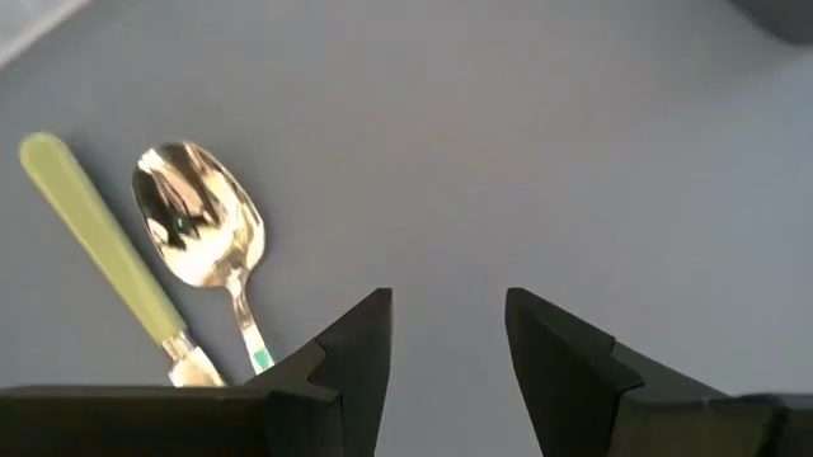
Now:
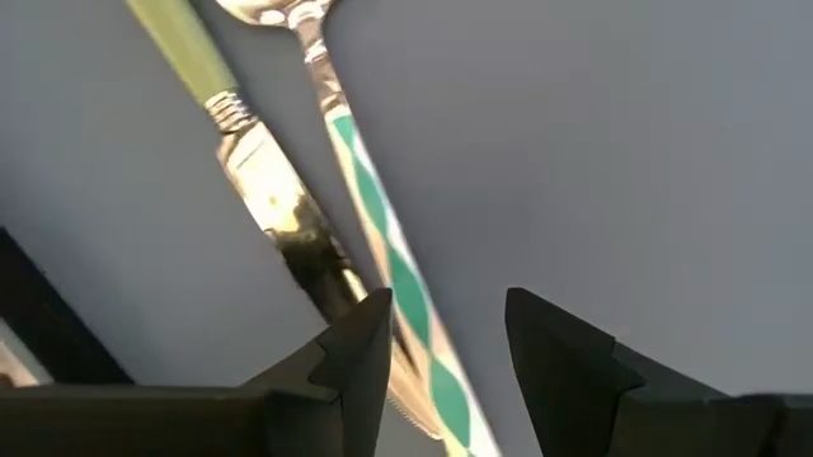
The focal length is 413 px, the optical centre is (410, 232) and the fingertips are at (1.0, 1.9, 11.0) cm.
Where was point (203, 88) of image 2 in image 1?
[161, 333]
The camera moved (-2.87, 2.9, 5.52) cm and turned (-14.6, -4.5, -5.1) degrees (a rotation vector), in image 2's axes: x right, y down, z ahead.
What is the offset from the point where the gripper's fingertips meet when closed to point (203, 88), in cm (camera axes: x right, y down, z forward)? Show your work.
Match in image 1: (161, 333)
Lens distortion: small
Without the rotation = (161, 333) rotated by (14.6, 4.5, 5.1) degrees = (205, 204)
Shift in y = 204 - 88 = 116 px
Pixels from centre = 204 - 232 = -28 px
Depth = (focal length · move down - pixels from centre · move ahead) / shift = (413 · 2.9 - (-28) · 5.52) / 116 = (1197.7 - (-154.56)) / 116 = 1352.26 / 116 = 11.7 cm
Right of the camera = (x - centre x) · depth / focal length = (203 - 410) · 11.7 / 413 = -5.9 cm
Down from the camera = (y - centre y) · depth / focal length = (88 - 232) · 11.7 / 413 = -4.1 cm
Offset = (right, down, depth) - fingertips = (-5.9, -4.1, 11.7) - (1.0, 1.9, 11.0) = (-6.9, -6.0, 0.7) cm
Is that point where the fingertips would close? no
